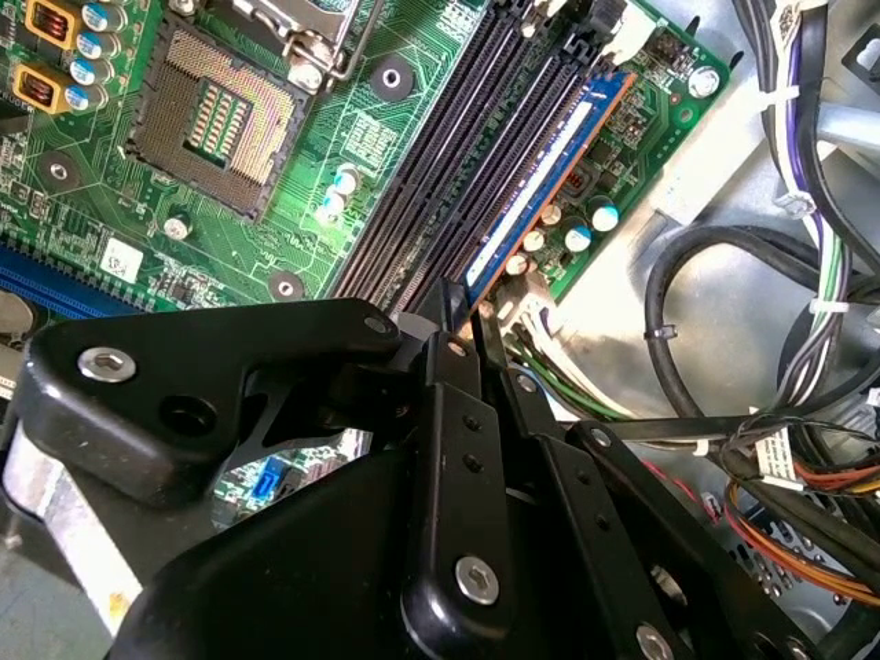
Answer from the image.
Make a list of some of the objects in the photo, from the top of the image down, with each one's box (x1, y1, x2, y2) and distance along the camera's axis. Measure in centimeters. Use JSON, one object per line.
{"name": "green motherboard", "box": [0, 0, 480, 311], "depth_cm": 17.0}
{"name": "black cable bundle", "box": [733, 0, 778, 166], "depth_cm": 12.7}
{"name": "black cable bundle", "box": [796, 6, 880, 275], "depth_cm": 12.9}
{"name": "blue RAM module", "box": [465, 72, 635, 307], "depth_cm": 13.4}
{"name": "black cable bundle", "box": [645, 227, 839, 417], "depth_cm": 17.6}
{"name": "blue RAM module", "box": [0, 246, 139, 319], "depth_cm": 17.6}

